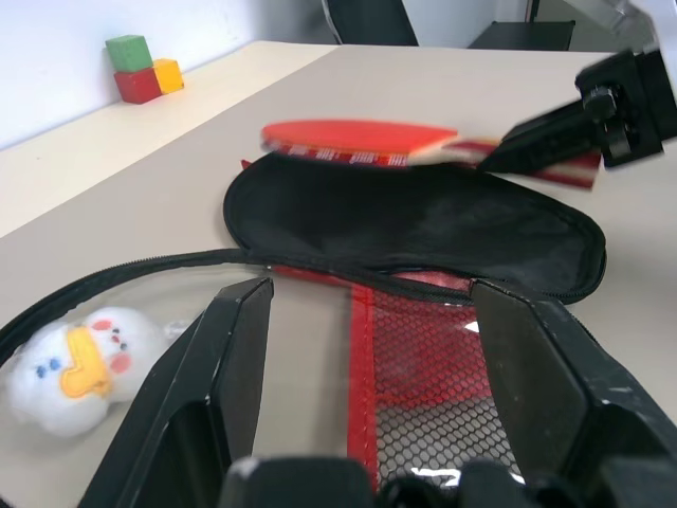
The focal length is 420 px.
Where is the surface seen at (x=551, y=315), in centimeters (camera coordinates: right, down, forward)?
(3.8, 1.1, 7.5)

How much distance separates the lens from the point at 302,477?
5.2 cm

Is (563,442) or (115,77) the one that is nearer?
(563,442)

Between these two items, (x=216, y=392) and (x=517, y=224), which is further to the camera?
(x=517, y=224)

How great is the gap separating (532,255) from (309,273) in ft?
0.444

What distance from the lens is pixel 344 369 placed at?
20.5 centimetres

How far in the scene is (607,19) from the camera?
0.214 metres

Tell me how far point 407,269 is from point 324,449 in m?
0.111

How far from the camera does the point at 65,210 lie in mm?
369

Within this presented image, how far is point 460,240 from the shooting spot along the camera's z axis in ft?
0.886

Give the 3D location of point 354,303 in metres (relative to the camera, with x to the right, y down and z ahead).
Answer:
(0.009, 0.026, 0.230)

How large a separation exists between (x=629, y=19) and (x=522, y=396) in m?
0.220

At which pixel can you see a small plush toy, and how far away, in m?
(66, 364), 0.170 m

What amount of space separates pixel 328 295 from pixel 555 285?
0.421ft

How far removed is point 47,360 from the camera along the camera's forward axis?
6.64 inches

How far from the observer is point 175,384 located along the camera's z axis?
0.063 metres

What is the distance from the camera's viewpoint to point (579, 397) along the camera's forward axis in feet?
0.204

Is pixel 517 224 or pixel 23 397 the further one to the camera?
pixel 517 224
